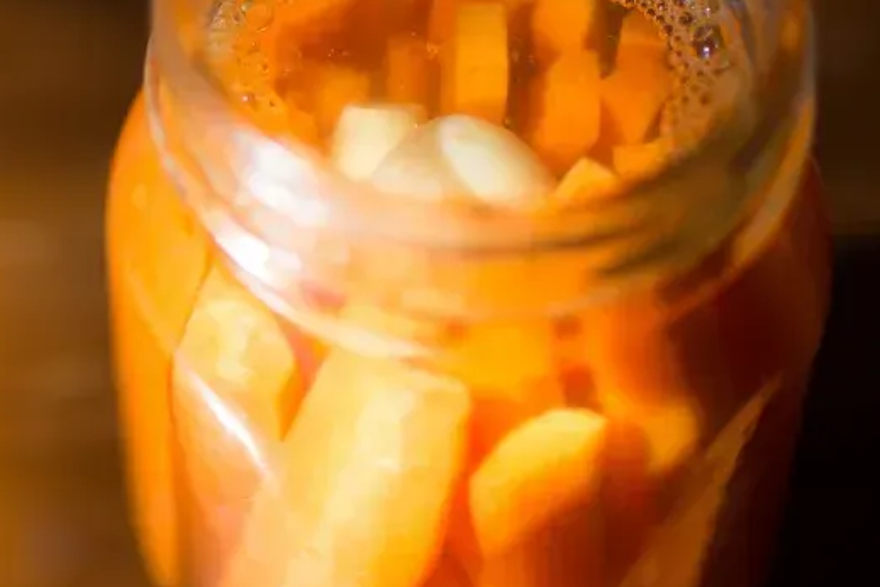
* **spatial distance the pickled carrot at pixel (151, 331) to the garlic clove at pixel (492, 163) (centimeters):** 4.7
